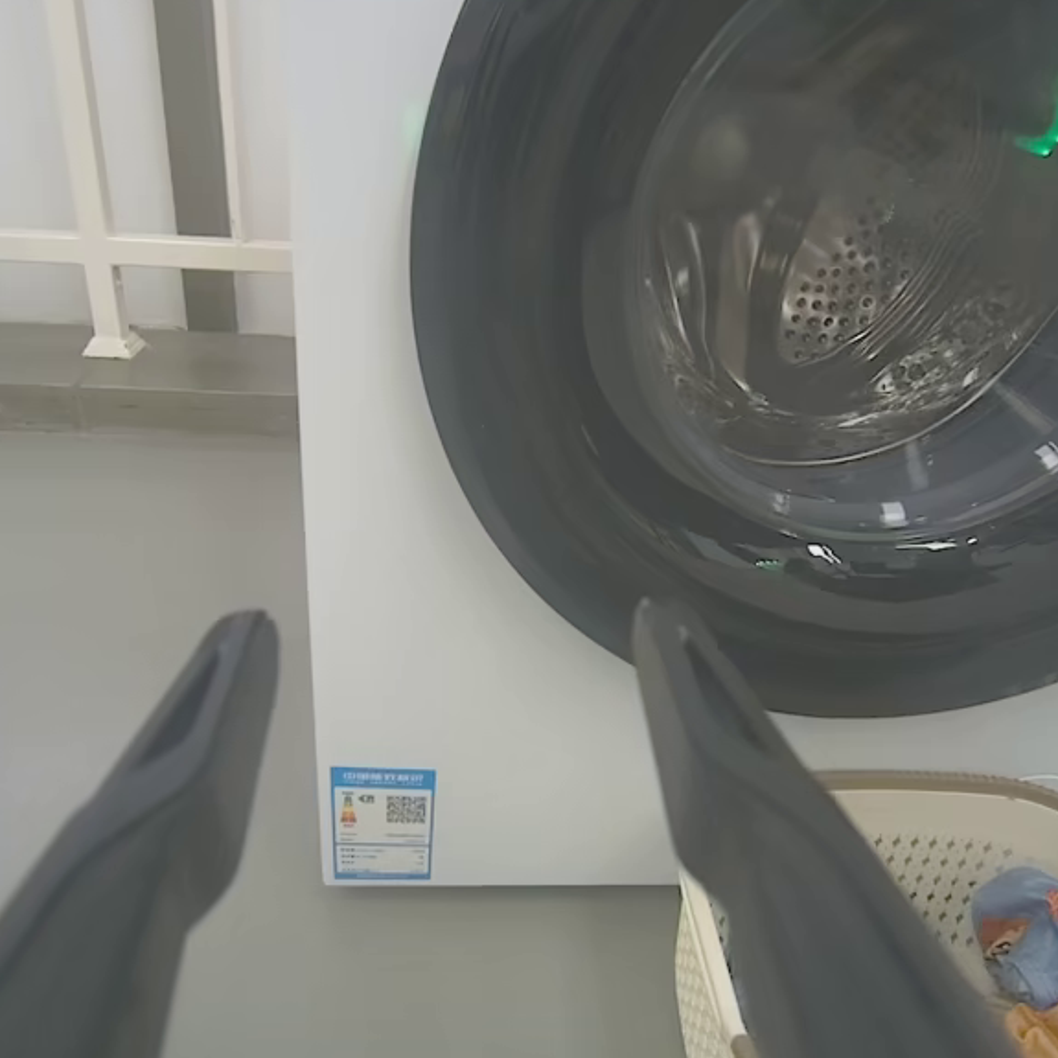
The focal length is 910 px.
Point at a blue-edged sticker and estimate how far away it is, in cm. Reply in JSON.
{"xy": [379, 797], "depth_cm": 58.8}
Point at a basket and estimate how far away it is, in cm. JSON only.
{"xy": [961, 825], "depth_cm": 60.7}
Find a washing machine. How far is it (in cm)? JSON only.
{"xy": [902, 168], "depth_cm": 43.7}
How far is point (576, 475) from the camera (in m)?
0.448
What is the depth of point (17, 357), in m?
1.342
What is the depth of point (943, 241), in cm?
46.0
